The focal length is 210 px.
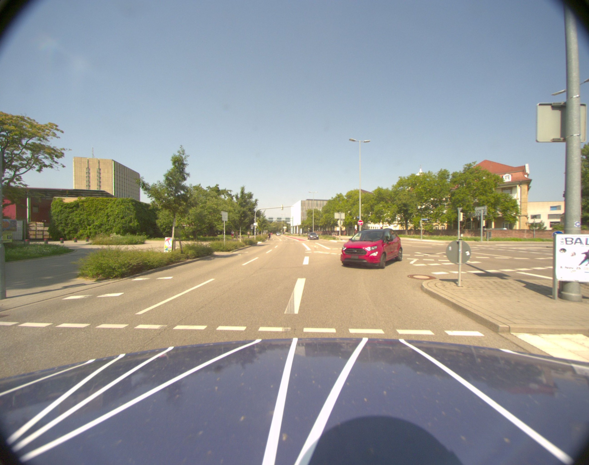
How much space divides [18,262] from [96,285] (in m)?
7.03

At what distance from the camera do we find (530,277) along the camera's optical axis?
23.2 feet

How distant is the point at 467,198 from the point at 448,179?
9.58 m

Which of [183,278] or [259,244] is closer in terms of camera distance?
[183,278]

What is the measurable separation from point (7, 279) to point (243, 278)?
797 cm

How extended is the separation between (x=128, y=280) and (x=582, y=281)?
1173cm

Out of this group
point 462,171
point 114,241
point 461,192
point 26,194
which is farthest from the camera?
point 462,171

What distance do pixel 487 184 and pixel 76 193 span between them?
92823mm

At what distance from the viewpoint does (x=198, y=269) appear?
32.1ft

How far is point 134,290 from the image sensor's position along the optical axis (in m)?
6.23

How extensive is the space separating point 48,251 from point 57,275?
693 centimetres

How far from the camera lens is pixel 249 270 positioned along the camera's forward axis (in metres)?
9.04

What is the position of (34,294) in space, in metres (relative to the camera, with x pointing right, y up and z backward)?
(-7.30, -1.67, -5.78)

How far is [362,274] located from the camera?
25.9 feet

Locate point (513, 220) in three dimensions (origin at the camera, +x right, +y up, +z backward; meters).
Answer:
(50.23, 3.21, -47.72)

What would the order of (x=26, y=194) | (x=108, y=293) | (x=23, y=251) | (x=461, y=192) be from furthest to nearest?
1. (x=461, y=192)
2. (x=26, y=194)
3. (x=23, y=251)
4. (x=108, y=293)

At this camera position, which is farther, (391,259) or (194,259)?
(194,259)

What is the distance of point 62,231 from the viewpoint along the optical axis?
26292 millimetres

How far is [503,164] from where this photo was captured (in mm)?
60106

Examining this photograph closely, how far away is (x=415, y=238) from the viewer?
37.8m

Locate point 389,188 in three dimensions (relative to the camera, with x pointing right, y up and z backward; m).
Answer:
(30.29, 15.09, -66.83)

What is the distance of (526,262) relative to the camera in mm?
9783

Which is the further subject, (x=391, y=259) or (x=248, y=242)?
(x=248, y=242)
